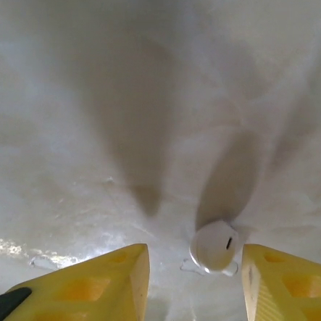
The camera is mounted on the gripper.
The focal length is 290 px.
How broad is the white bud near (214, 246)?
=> 0.015 m
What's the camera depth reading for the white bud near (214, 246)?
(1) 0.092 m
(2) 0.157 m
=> 1
